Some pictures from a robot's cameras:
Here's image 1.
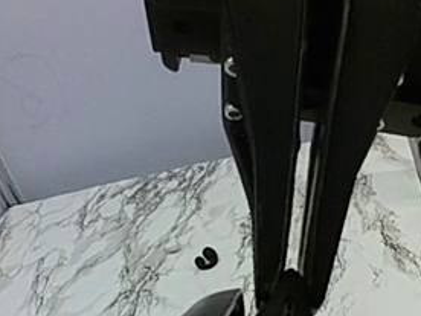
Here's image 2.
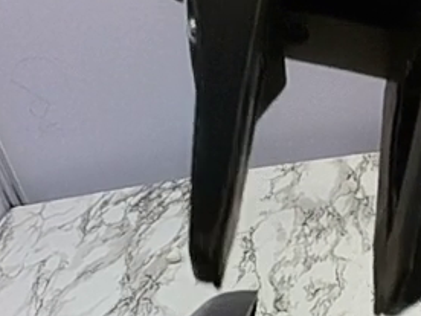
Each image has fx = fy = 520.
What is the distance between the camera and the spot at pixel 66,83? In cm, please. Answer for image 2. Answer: 85.1
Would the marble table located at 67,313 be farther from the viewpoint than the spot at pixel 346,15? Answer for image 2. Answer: yep
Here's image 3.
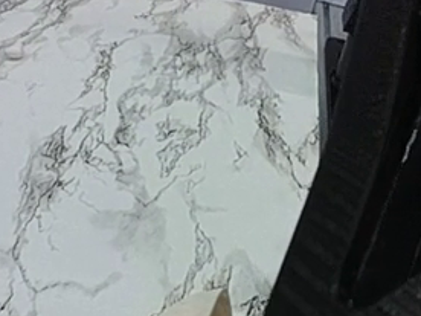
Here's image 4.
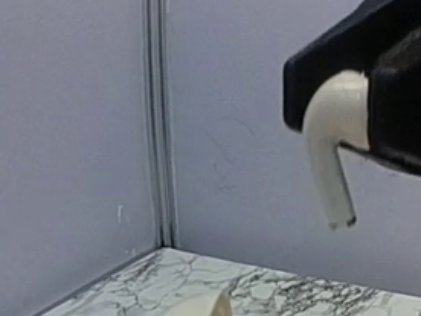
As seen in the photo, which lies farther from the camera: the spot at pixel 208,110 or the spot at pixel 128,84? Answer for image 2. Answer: spot at pixel 128,84
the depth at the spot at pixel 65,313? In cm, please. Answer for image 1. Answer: 58.0
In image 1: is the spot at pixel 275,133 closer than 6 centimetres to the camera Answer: nope
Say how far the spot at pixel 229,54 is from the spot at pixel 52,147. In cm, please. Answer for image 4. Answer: 33.6
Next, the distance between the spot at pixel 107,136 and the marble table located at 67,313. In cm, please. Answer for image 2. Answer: 36.6
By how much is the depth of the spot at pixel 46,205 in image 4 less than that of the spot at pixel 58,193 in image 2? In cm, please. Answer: 17.4
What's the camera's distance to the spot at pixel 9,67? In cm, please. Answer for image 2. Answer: 86.0
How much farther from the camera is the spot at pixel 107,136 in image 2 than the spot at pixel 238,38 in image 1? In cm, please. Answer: 76.7
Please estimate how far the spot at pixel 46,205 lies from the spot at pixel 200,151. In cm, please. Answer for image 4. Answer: 30.8
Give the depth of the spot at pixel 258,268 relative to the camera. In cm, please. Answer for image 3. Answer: 33.1
